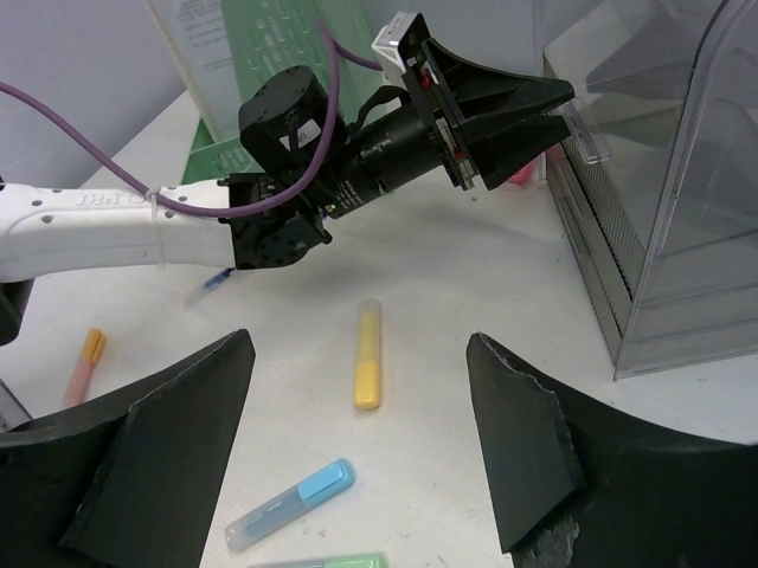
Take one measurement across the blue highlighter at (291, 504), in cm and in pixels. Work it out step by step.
Physical size ≈ 12.4 cm
Edge pixels: (227, 542), (351, 469)
Apparent size = √((351 - 227)² + (542 - 469)²) = 144 px
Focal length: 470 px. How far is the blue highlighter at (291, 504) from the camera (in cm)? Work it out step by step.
Distance from the camera = focal length · physical size / apparent size = 470 · 12.4 / 144 = 40.5 cm
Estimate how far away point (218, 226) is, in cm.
37.9
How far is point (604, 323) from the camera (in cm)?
38.7
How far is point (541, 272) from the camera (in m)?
0.456
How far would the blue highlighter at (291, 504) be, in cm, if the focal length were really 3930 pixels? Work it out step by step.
Distance from the camera = focal length · physical size / apparent size = 3930 · 12.4 / 144 = 338.4 cm
